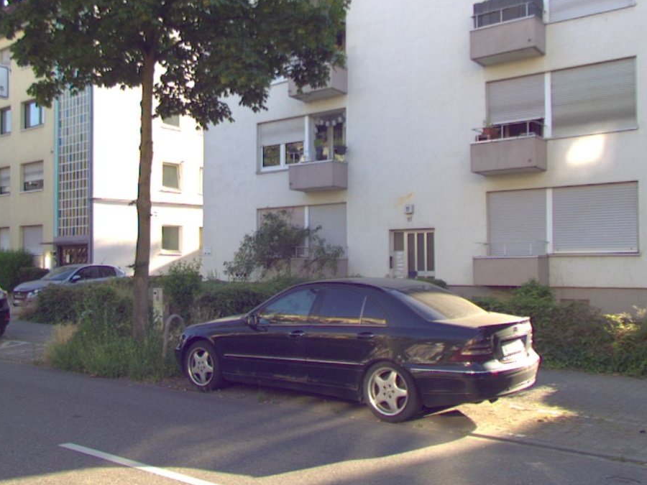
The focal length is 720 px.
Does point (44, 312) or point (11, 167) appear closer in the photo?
point (44, 312)

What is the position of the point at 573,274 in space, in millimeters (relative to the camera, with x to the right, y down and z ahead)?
(5915, 736, 17919)

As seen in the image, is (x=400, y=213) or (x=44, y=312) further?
(x=400, y=213)

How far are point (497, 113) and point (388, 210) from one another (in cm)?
392

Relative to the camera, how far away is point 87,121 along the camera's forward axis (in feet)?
93.0

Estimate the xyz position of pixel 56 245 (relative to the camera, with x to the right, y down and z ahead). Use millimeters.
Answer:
(-11296, 128, 29279)

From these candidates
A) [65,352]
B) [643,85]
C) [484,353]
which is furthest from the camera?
[643,85]

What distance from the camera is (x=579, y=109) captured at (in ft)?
59.1

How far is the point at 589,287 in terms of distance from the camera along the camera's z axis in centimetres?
1779

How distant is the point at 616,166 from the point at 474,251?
12.9 feet

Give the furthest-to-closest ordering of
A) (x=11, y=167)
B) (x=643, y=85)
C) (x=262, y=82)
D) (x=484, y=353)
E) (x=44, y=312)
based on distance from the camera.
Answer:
(x=11, y=167), (x=44, y=312), (x=643, y=85), (x=262, y=82), (x=484, y=353)

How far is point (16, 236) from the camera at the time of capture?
31068 millimetres

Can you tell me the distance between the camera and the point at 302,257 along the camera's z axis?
22.4 m

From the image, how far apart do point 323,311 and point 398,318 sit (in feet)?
3.15

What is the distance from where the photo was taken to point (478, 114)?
63.4 feet

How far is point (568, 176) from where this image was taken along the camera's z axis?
18046 millimetres

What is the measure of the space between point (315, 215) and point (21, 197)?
15.8m

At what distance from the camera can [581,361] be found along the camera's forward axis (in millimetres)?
10562

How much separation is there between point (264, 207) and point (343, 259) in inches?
145

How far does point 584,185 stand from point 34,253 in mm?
22787

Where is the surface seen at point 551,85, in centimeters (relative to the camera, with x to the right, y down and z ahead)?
(558, -379, 1843)

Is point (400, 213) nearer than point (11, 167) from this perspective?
Yes

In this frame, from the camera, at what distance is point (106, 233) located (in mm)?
28354
